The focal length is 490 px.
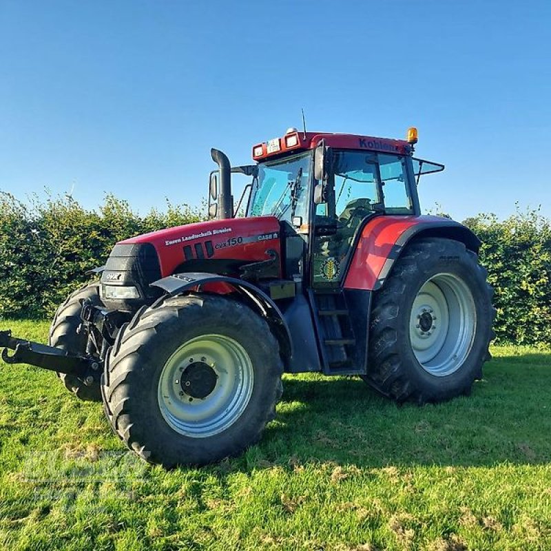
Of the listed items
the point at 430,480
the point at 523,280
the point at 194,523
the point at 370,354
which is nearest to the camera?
the point at 194,523

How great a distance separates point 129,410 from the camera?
10.4 ft

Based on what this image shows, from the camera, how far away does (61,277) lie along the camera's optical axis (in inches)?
385

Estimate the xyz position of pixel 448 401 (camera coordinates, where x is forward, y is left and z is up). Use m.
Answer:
(4.85, -1.72, -1.26)

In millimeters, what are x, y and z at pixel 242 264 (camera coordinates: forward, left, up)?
(4512, 304, 99)

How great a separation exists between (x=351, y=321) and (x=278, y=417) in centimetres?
113

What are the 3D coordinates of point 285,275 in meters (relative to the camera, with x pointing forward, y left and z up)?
(4.80, -0.10, 0.00)

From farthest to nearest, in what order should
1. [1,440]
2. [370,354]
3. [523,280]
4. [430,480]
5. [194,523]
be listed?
[523,280] > [370,354] > [1,440] > [430,480] > [194,523]

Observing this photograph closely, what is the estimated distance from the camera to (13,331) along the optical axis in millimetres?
8438

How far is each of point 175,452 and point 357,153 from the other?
11.1 ft

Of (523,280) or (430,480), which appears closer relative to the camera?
(430,480)

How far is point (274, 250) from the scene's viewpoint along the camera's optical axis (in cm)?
470

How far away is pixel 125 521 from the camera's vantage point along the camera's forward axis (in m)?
2.70

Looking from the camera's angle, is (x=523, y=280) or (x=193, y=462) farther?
(x=523, y=280)

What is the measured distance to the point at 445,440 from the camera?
383 centimetres

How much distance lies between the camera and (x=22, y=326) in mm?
8961

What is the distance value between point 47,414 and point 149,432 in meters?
1.72

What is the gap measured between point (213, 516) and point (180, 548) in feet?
0.99

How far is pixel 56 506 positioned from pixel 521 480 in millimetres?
2930

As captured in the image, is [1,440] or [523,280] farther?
[523,280]

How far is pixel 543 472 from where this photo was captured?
10.9 ft

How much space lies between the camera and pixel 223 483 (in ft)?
10.4

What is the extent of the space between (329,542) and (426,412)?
226cm
